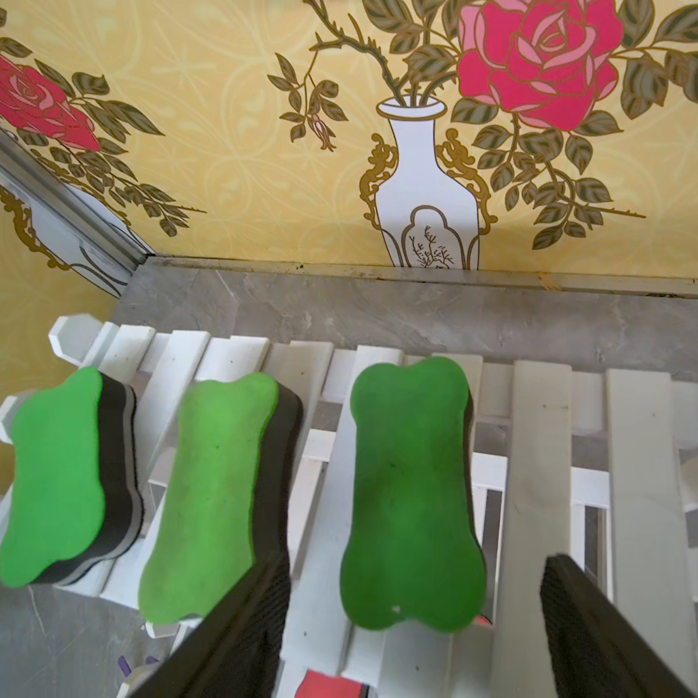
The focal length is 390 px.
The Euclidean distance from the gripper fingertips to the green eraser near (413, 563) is 0.9 cm.
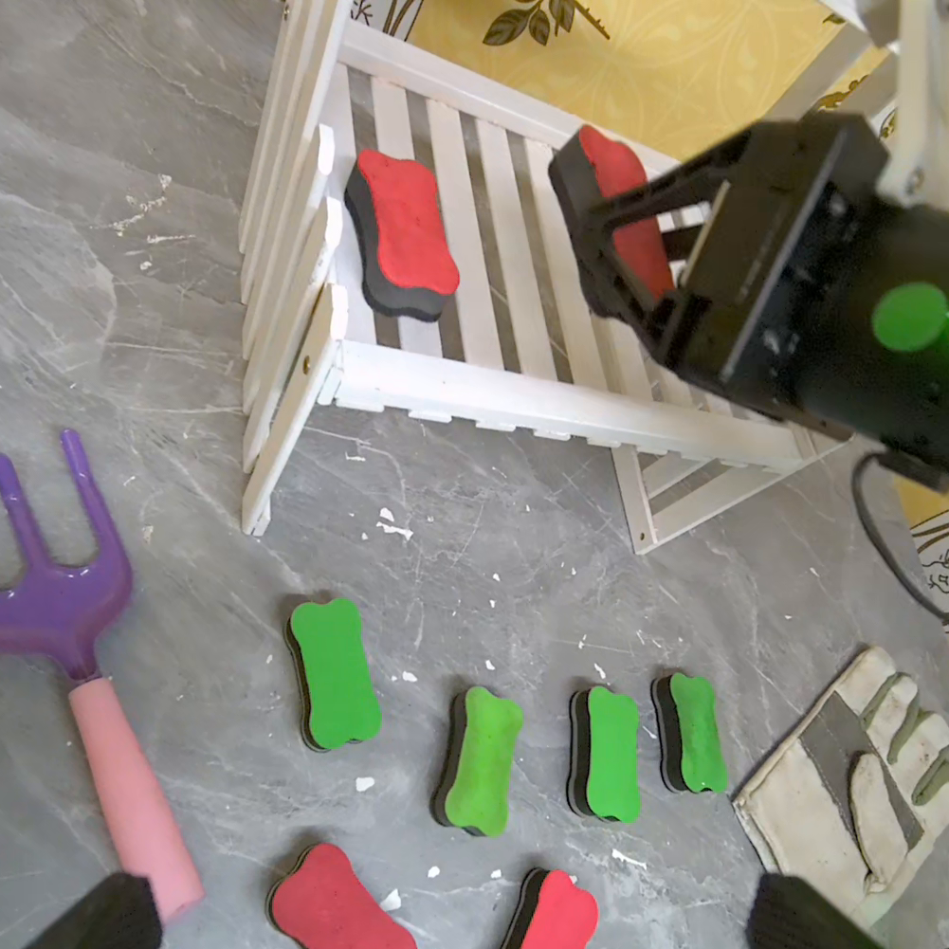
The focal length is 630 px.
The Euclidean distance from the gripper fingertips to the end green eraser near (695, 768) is 36.2 cm.
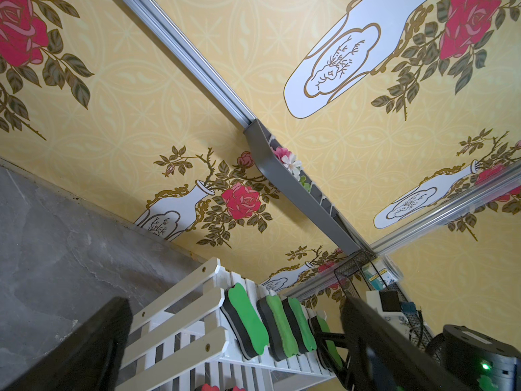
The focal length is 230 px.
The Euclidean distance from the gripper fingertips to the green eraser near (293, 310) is 30.1 cm.
